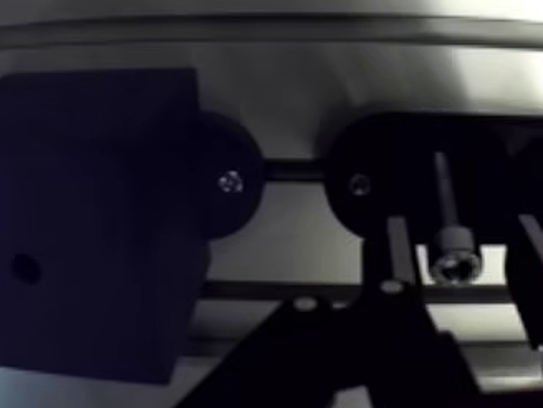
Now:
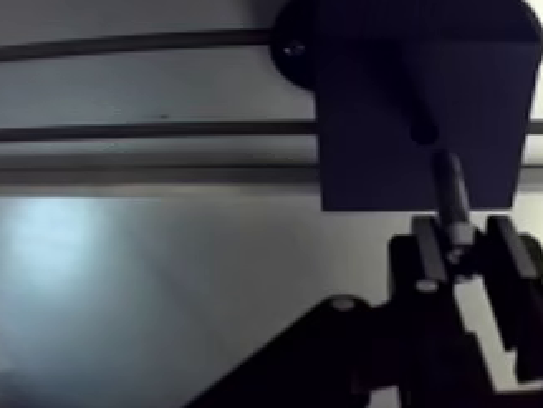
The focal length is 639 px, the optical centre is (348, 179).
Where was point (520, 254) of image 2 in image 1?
on the gripper
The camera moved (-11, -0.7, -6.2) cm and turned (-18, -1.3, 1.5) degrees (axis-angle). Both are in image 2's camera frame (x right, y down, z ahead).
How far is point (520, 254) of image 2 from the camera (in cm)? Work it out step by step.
In image 1: it moves with the camera, so can't triangulate
Estimated depth ≈ 15.2 cm
